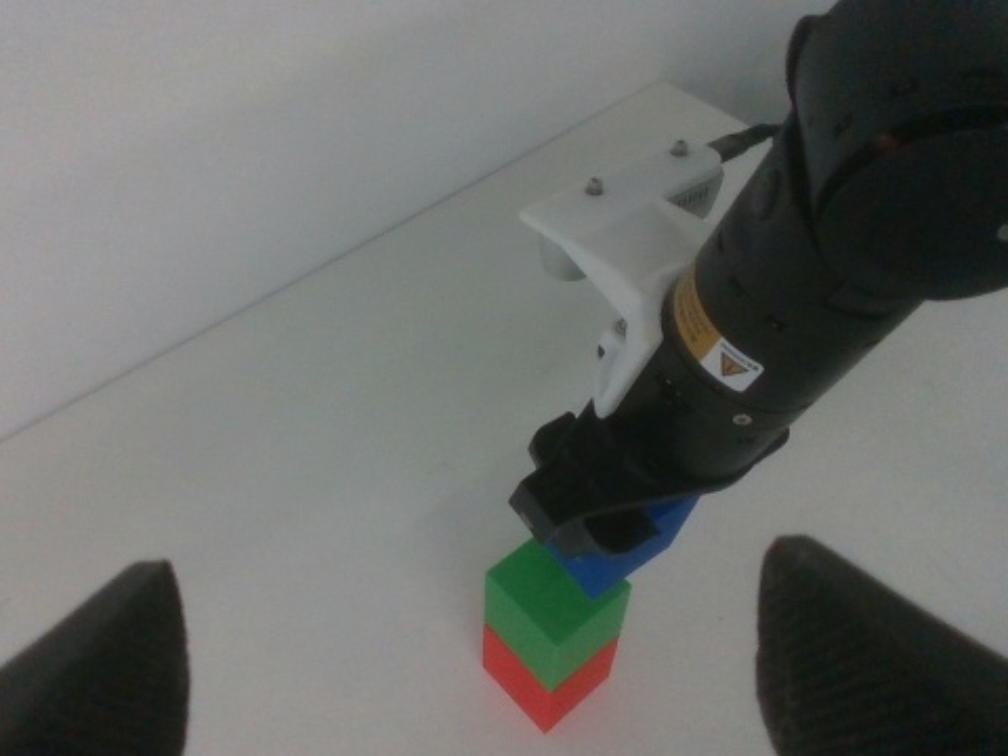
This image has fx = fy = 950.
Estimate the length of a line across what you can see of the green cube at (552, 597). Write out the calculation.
Real span ~ 6.4 cm
Edge pixels: (513, 554), (599, 649)
Span in the image = sqrt((599 - 513)**2 + (649 - 554)**2) = 128 px
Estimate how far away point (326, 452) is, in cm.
64.9
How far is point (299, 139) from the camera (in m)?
0.652
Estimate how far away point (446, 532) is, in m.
0.601
